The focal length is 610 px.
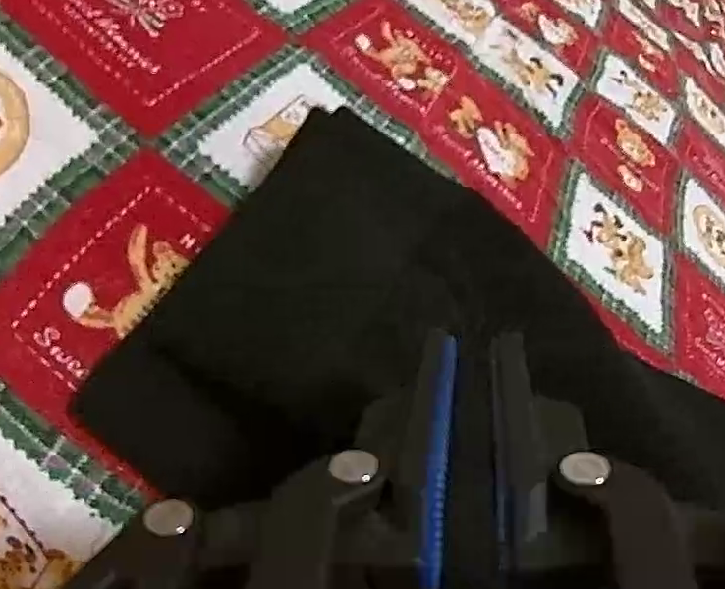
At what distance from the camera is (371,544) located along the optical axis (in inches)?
3.08

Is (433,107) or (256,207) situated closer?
(256,207)

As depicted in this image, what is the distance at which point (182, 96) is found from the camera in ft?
0.697

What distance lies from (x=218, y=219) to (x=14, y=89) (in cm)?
8.8

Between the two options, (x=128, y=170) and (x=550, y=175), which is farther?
(x=550, y=175)

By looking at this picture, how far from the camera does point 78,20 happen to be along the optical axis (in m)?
0.199

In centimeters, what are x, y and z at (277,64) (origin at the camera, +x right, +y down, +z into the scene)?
(-3.9, -9.7, 24.5)

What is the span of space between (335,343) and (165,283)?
5.7 cm

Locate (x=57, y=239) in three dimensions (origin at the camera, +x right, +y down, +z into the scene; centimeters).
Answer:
(-9.4, -1.3, 16.7)

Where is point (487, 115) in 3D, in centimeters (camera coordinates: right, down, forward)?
(6.7, -9.7, 31.1)

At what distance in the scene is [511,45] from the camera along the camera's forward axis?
14.52 inches

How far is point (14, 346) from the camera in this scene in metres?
0.148

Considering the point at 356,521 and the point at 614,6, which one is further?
the point at 614,6

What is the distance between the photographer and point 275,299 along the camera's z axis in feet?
0.561

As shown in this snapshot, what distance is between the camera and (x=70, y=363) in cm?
15.5

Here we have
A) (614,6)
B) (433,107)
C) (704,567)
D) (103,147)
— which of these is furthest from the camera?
(614,6)

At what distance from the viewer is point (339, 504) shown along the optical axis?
0.080 m

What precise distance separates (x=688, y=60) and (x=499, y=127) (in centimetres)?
40.5

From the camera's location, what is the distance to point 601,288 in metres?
0.286

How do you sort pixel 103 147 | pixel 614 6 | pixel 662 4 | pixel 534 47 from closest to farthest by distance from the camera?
pixel 103 147, pixel 534 47, pixel 614 6, pixel 662 4

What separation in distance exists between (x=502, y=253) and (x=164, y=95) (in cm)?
13.8

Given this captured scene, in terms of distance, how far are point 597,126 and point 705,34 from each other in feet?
1.828

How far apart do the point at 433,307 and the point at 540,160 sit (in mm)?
165
